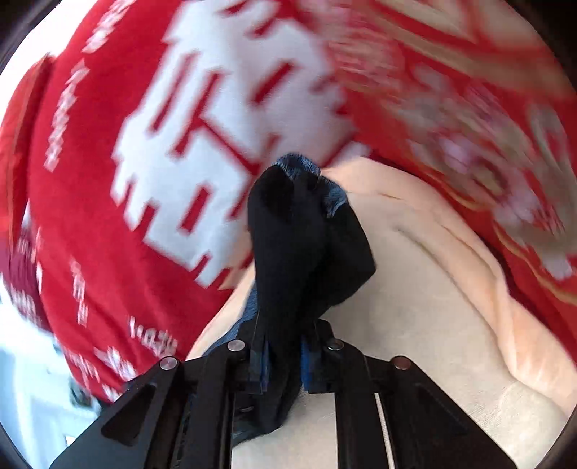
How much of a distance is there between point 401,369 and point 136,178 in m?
0.335

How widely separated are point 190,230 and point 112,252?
0.172 m

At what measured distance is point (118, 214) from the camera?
0.272 meters

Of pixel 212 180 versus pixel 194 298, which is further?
pixel 194 298

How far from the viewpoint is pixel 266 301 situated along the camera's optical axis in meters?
0.085

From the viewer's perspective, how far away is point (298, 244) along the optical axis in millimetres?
80

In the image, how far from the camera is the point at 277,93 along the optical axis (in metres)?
0.213

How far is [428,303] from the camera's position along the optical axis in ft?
0.506

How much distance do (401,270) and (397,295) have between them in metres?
0.022

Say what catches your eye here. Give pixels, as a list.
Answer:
- pants (307, 245)

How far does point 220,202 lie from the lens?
0.274 metres

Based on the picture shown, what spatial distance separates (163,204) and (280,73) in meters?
0.220

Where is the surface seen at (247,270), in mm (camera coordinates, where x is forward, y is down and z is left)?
(351, 35, 60)

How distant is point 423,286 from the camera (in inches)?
6.37

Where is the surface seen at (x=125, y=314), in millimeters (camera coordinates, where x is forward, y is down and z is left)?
(383, 147, 349)

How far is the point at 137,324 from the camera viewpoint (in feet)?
1.274

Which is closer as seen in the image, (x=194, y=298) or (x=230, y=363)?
(x=230, y=363)

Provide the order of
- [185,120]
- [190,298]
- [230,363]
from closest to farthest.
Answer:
1. [230,363]
2. [185,120]
3. [190,298]
